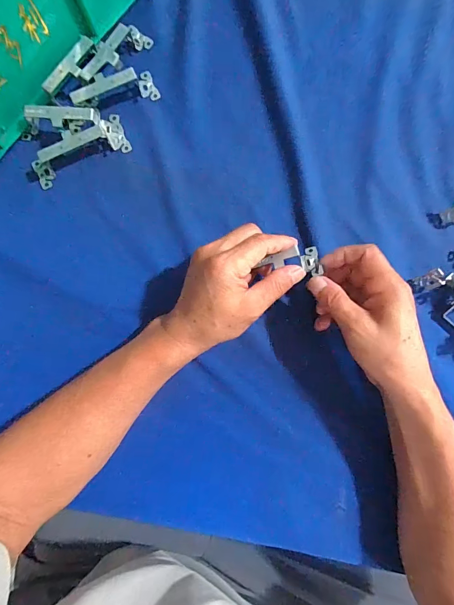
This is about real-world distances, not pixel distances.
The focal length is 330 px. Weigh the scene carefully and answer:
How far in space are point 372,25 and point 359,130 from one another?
0.12 meters

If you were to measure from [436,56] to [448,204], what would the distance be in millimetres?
166

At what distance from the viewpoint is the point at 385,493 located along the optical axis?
0.33m

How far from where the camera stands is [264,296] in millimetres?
292

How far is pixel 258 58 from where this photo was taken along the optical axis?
0.37 m

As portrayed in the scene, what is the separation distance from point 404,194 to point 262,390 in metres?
0.26

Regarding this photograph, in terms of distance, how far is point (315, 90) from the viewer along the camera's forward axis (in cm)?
36.6

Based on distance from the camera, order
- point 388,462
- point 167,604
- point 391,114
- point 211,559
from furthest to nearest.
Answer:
1. point 211,559
2. point 391,114
3. point 388,462
4. point 167,604

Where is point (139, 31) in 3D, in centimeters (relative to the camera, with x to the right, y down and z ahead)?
(-9.8, -30.3, 37.3)

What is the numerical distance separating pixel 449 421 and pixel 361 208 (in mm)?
221

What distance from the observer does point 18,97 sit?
34.4cm

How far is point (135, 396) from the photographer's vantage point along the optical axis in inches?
11.94

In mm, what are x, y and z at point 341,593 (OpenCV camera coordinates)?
(142, 360, 412)

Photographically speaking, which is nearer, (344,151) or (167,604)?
(167,604)

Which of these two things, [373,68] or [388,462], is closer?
[388,462]

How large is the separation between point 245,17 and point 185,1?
0.07 m

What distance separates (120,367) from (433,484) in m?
0.29

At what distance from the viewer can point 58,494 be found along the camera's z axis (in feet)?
0.96

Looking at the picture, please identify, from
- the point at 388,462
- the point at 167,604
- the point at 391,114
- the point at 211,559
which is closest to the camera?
the point at 167,604

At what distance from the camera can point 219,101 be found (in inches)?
14.58

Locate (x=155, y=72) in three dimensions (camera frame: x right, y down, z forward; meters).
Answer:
(-0.080, -0.257, 0.373)

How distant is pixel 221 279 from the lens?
273 millimetres

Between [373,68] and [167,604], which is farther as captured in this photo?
[373,68]
